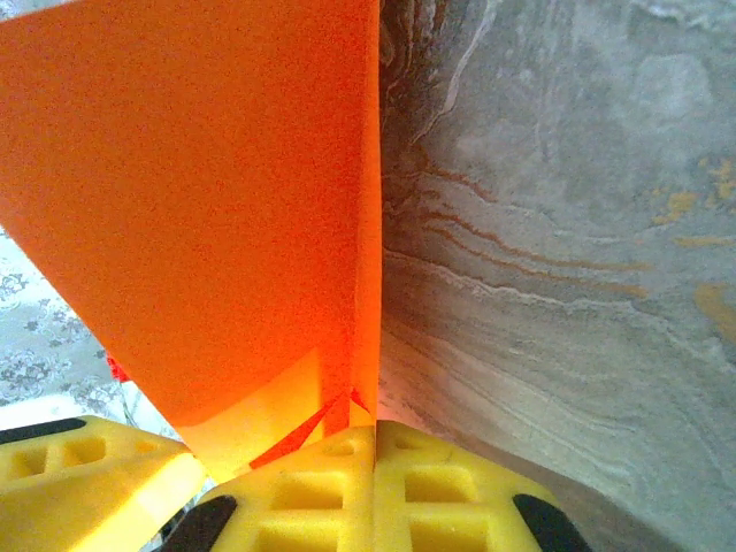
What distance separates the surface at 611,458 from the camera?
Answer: I'd estimate 7.1 cm.
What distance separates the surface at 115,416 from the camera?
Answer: I'd estimate 60.9 cm.
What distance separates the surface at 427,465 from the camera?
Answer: I'd estimate 7.2 cm.
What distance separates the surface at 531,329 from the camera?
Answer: I'd estimate 7.8 cm.
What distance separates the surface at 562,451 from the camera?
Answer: I'd estimate 7.8 cm.
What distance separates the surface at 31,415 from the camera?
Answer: I'd estimate 55.0 cm.
